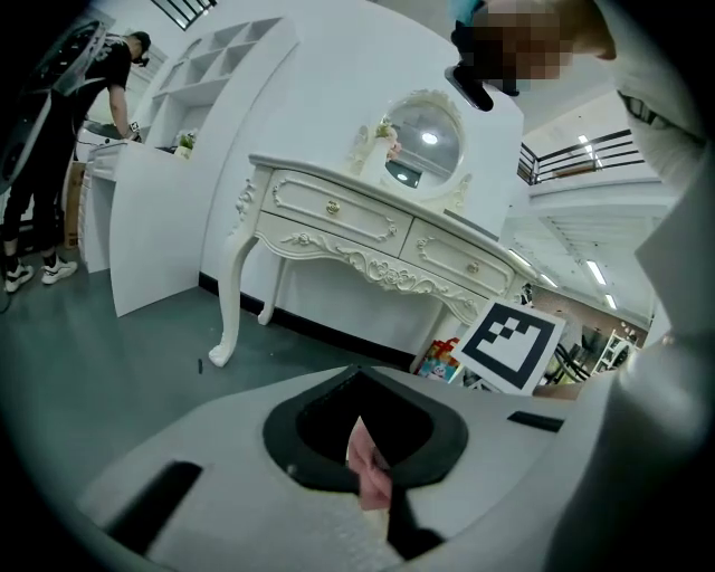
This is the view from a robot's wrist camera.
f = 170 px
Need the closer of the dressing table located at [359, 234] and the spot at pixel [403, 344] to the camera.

The dressing table located at [359, 234].

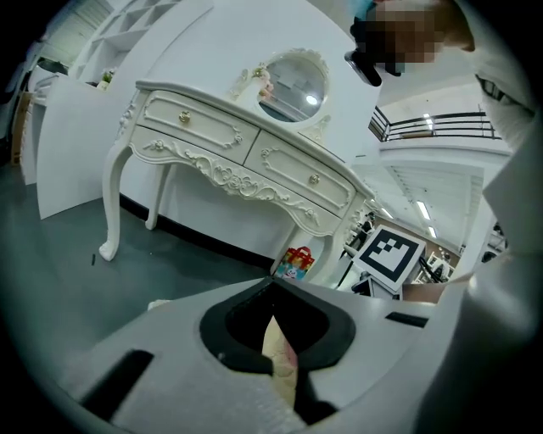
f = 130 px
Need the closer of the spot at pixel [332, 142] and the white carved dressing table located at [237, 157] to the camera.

The white carved dressing table located at [237, 157].

